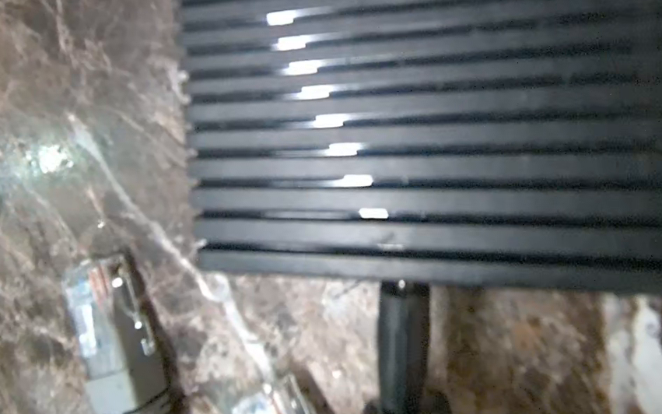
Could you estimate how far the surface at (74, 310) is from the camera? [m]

0.120

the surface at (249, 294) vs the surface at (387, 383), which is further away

surface at (249, 294)

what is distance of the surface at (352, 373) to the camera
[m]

0.107

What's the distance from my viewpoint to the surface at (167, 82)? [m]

0.108

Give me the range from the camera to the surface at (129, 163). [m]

0.117

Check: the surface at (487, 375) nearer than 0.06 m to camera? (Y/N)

N.

